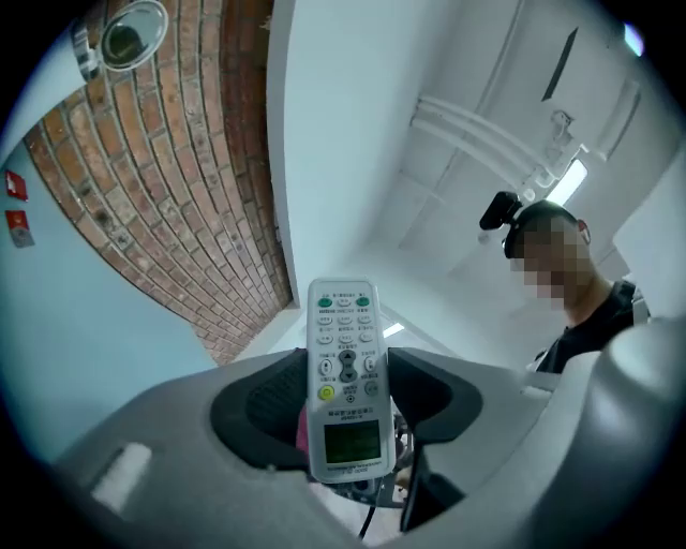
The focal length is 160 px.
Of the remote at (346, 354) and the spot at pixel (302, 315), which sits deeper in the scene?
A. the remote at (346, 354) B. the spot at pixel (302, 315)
B
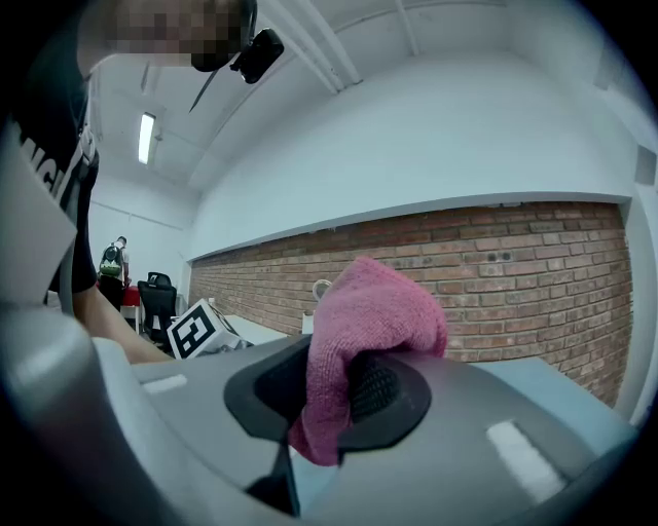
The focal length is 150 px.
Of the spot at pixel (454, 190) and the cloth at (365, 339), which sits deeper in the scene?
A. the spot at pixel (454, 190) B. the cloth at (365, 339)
A
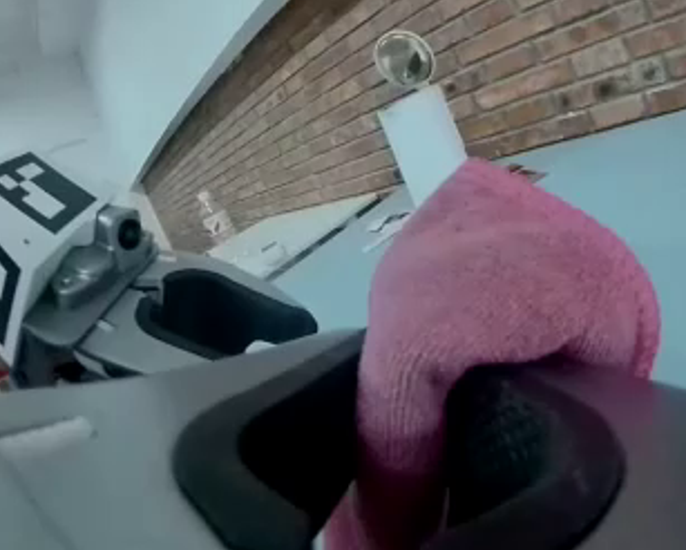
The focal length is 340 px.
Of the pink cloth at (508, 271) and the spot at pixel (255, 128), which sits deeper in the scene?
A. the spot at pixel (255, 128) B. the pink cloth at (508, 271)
A
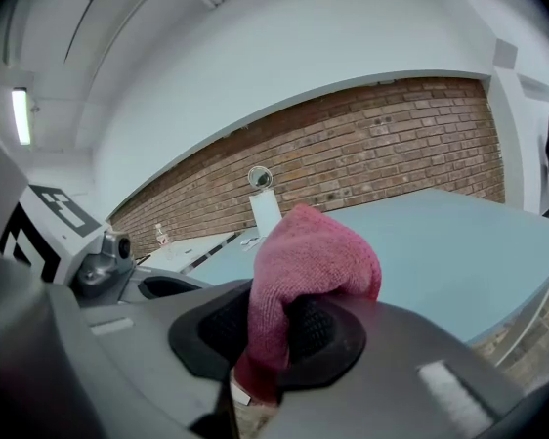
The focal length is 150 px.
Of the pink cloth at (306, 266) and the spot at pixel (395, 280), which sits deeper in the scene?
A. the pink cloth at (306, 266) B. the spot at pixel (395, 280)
B
